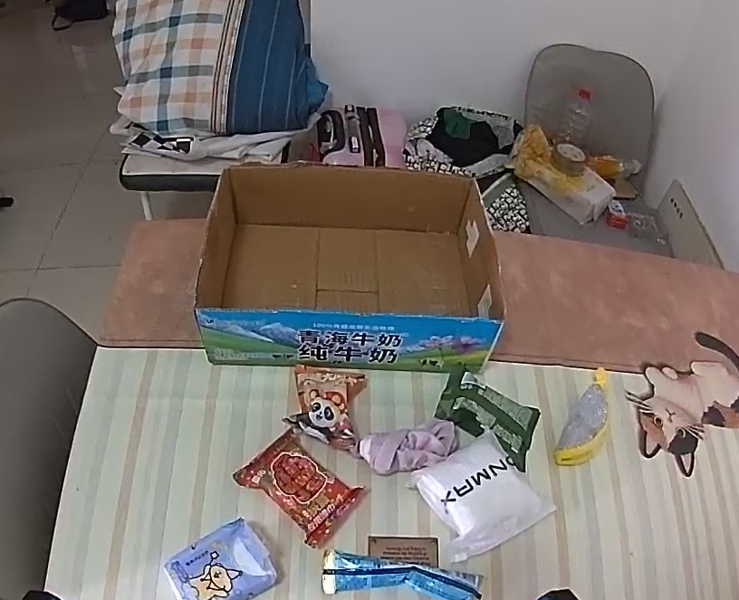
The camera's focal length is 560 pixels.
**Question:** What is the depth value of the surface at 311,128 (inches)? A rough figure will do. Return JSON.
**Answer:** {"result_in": 54}

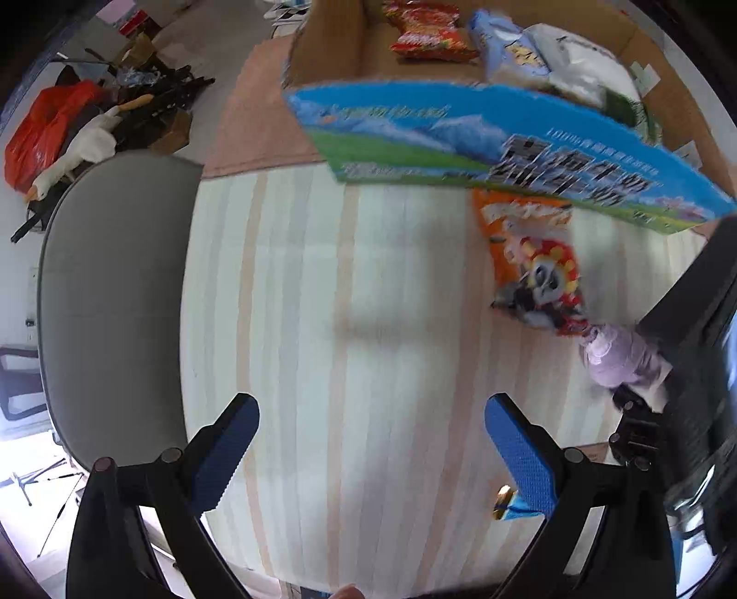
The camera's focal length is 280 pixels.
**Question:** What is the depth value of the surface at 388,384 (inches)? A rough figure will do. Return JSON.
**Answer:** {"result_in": 8}

